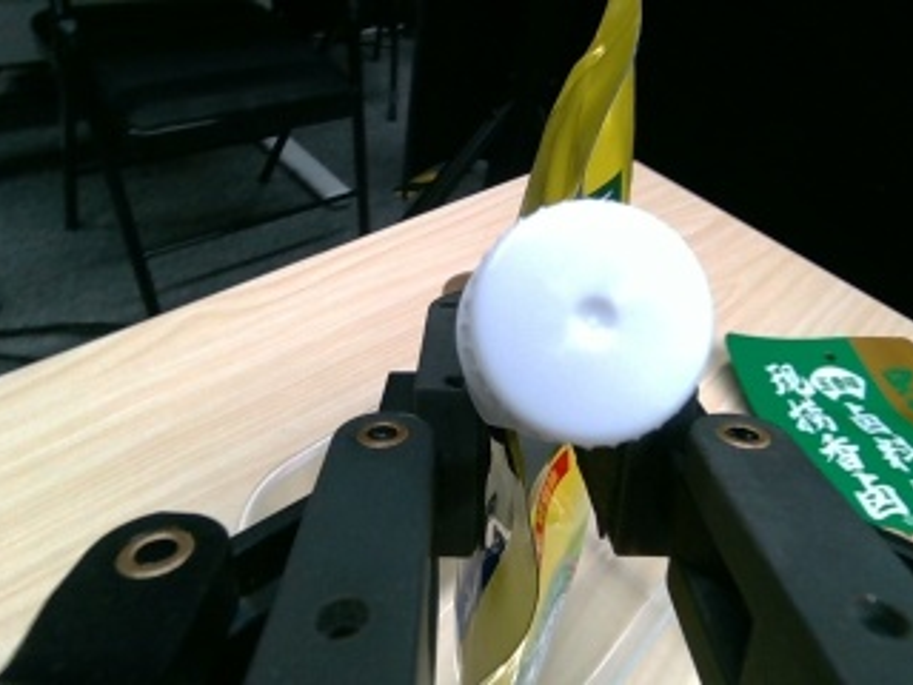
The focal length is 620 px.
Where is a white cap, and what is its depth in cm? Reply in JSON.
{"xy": [583, 321], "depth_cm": 6.6}
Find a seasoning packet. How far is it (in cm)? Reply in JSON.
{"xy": [857, 392], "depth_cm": 36.0}
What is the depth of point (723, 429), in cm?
7.8
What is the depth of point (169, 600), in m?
0.053
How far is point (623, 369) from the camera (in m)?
0.066
